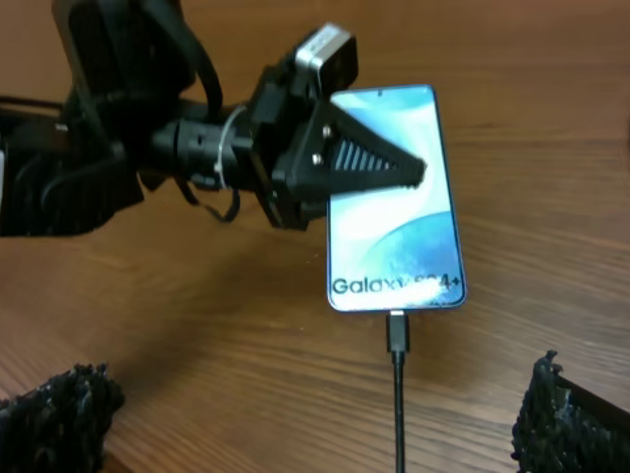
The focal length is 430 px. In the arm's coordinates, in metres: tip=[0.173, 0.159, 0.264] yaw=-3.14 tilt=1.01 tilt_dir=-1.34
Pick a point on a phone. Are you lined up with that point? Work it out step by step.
Phone: pixel (395, 264)
Spot straight below the gripper: (446, 463)
Error right in the picture ≈ 0.001 m
Error up in the picture ≈ 0.090 m
Picture right, in the arm's axes = (cos(yaw), sin(yaw)) = (cos(-3.14), sin(-3.14)) = (-1.000, -0.002)
Picture up, in the arm's axes = (-sin(yaw), cos(yaw)) = (0.002, -1.000)
Move = error right × picture right + error up × picture up = 0.001 × (-1.000, -0.002) + 0.090 × (0.002, -1.000) = (-0.001, -0.090) m
Target = tip + move = (0.173, 0.159) + (-0.001, -0.090) = (0.172, 0.069) m
Distance to move = √((-0.001)² + (-0.090)²) = 0.090 m
Lined up (within 0.02 m)? 0.090 ≥ 0.02, so no
